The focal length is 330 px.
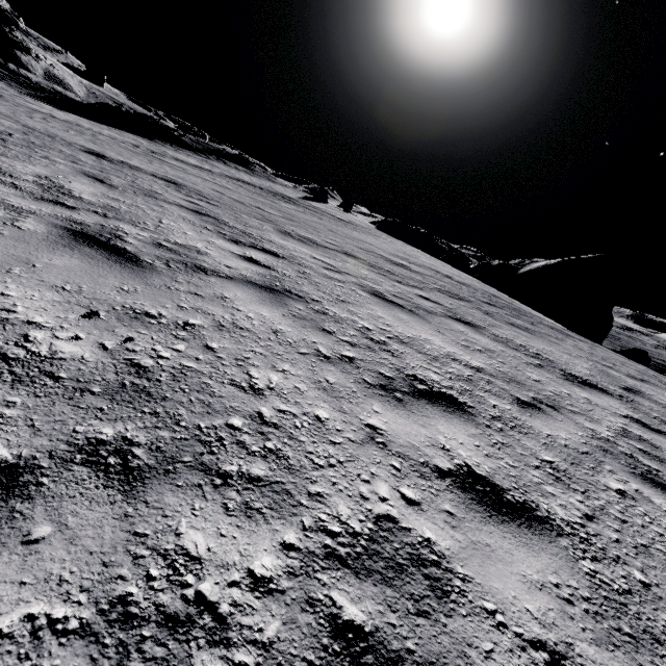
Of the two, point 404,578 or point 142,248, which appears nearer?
point 404,578

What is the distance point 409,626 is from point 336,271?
5.88 metres

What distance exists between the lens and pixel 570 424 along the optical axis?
3.49m

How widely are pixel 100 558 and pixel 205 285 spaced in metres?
2.63

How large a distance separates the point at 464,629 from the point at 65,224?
14.7 feet

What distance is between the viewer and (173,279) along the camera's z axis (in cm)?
313

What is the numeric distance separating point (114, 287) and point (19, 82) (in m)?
49.0

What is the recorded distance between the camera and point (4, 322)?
5.76 ft

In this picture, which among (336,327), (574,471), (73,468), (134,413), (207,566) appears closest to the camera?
(207,566)

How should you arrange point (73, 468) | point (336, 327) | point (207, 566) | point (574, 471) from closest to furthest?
1. point (207, 566)
2. point (73, 468)
3. point (574, 471)
4. point (336, 327)

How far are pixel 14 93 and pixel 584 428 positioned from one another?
36.5m

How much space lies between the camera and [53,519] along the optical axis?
103 centimetres

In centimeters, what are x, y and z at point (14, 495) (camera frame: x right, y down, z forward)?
(-100, 51, 105)

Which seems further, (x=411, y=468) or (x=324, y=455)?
(x=411, y=468)

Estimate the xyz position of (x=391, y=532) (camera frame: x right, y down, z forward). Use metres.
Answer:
(0.25, 0.86, 1.44)

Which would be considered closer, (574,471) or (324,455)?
(324,455)

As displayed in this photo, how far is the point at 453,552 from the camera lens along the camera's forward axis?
1462 mm

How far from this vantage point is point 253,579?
3.54ft

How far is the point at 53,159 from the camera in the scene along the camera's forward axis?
6.37 metres

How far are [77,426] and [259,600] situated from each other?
0.98 m

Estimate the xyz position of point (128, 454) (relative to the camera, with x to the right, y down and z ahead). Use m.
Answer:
(-0.81, 0.48, 1.32)

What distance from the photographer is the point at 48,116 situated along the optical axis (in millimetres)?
15867

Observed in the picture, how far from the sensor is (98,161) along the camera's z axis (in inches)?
325
